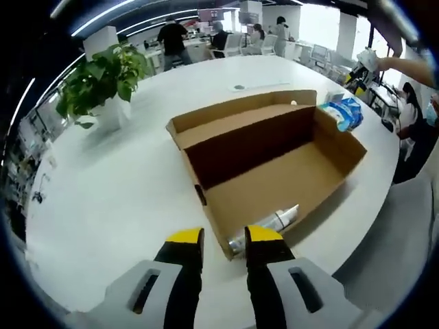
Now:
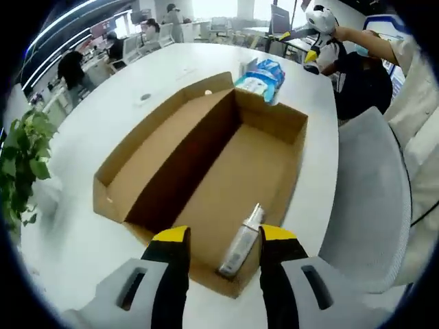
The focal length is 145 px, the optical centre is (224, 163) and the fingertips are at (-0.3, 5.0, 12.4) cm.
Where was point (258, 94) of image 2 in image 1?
[333, 117]
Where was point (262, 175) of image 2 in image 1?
[310, 187]
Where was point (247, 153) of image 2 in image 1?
[305, 164]
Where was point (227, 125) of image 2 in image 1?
[299, 134]
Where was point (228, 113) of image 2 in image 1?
[304, 124]
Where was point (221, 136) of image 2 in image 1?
[290, 140]
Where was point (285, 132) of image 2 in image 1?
[344, 162]
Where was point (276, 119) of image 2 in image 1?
[341, 148]
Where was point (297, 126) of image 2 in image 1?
[355, 158]
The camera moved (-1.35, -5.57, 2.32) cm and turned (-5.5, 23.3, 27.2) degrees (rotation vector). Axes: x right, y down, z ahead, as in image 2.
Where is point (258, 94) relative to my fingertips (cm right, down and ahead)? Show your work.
Match in image 1: (333, 117)
Lens distortion: too large to triangulate
Depth ≈ 24.2 cm
Right of the camera ≈ 6.3 cm
Down from the camera ≈ -12.6 cm
Offset = (right, down, depth) - fingertips = (6.3, -12.6, 24.2) - (-0.3, 5.0, 12.4) = (6.6, -17.6, 11.8) cm
If I closed now, would that point be between the fingertips? no
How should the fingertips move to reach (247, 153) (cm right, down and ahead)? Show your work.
Match in image 1: (305, 164)
Lens distortion: too large to triangulate
Depth ≈ 28.3 cm
Right of the camera = (x - centre x) × depth / focal length = (247 - 224) × 28.3 / 145 = 4.5 cm
Down from the camera = (y - centre y) × depth / focal length = (153 - 163) × 28.3 / 145 = -2.0 cm
Offset = (right, down, depth) - fingertips = (4.5, -2.0, 28.3) - (-0.3, 5.0, 12.4) = (4.8, -7.0, 15.9) cm
If I closed now, would that point be between the fingertips? no
